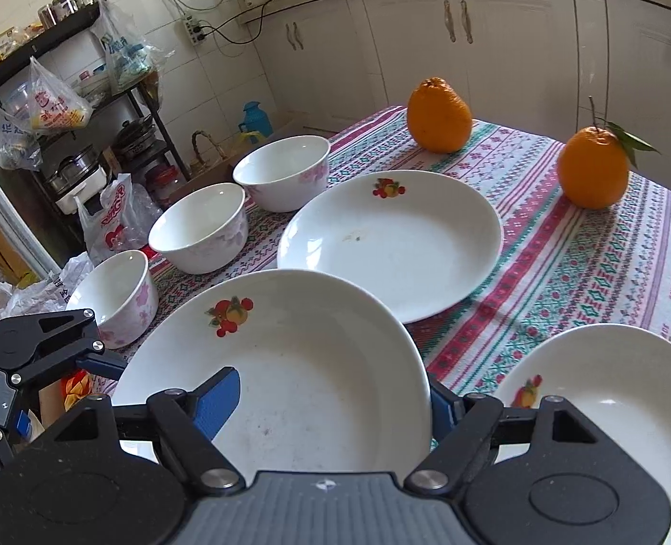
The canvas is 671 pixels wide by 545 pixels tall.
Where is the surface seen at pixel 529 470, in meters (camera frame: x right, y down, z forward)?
(0.038, 0.037, 0.053)

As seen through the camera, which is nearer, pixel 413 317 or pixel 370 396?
pixel 370 396

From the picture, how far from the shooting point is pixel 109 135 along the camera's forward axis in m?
1.348

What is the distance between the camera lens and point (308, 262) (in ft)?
0.988

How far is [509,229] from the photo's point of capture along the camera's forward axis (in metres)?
0.295

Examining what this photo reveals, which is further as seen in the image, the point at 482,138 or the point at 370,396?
the point at 482,138

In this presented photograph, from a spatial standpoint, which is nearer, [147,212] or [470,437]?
[470,437]

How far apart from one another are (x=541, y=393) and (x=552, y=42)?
3.140 ft

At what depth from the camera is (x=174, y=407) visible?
0.079 metres

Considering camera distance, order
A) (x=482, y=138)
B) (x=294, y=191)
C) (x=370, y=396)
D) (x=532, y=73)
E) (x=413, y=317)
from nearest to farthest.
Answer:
(x=370, y=396) < (x=413, y=317) < (x=294, y=191) < (x=482, y=138) < (x=532, y=73)

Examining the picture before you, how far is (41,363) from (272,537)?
8.10 inches

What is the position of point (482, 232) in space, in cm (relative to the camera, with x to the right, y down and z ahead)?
(11.7, -3.3, 26.4)

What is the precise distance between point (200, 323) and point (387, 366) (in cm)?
10.7

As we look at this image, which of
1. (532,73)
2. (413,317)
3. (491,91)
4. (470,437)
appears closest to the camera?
(470,437)

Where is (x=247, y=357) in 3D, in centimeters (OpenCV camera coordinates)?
(-4.6, 4.4, 17.7)

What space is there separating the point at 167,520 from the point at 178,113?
1.870 meters

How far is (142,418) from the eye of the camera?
79 mm

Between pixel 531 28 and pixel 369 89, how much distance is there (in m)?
0.747

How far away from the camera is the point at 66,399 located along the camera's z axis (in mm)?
452

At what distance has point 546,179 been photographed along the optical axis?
335 millimetres

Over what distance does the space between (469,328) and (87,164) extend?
4.733ft

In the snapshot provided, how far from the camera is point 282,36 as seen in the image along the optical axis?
1.422 m

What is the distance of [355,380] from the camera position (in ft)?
0.480
